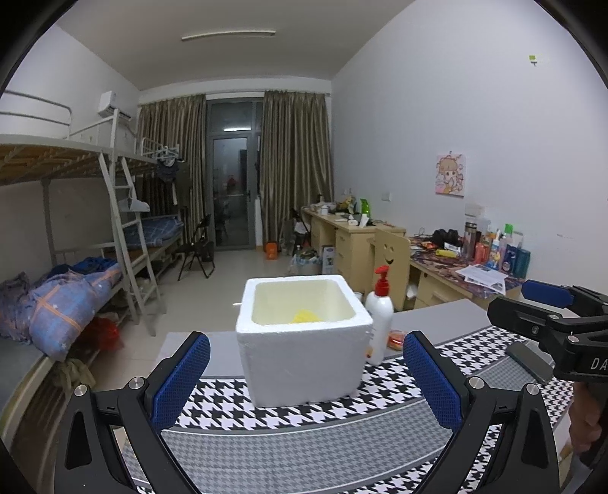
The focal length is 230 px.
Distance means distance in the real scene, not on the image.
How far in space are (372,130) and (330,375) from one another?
2.744 meters

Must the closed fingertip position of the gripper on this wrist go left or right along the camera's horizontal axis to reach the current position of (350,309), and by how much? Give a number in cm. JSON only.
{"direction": "right", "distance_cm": 6.7}

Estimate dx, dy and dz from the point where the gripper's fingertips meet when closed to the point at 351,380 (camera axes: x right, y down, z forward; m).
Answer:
(0.072, 0.147, 0.201)

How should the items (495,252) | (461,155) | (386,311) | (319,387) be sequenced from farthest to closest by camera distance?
(461,155) → (495,252) → (386,311) → (319,387)

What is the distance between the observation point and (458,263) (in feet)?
3.436

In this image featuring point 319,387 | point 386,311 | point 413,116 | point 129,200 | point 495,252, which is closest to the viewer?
point 319,387

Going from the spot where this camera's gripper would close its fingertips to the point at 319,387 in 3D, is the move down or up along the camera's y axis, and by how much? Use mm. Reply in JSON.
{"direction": "down", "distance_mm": 153}

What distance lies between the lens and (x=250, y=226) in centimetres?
385.7

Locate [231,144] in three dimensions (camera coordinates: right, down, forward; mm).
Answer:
(-1242, -1997, 3399)

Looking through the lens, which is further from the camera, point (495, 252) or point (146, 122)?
point (146, 122)

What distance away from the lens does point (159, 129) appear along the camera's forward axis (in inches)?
110.99

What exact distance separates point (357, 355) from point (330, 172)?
381.2 cm

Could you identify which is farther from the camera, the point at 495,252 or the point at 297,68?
the point at 297,68

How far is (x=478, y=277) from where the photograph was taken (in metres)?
0.861

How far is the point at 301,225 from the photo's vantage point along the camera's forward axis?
10.645 ft

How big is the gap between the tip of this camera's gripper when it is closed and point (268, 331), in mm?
158

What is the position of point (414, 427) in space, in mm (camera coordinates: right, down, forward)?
(171, 255, 273)

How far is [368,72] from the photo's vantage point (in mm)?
2108

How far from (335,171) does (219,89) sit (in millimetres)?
2455

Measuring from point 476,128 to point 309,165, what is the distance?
2.897 metres

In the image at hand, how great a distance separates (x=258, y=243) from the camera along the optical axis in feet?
12.935

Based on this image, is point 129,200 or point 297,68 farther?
point 297,68

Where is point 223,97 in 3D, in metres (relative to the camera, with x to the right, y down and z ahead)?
(-1.367, -2.767, 2.978)

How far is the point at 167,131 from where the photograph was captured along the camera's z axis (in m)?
2.860

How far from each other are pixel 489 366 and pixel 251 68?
4.227m

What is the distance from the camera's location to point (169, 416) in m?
0.062

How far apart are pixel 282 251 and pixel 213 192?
1.545m
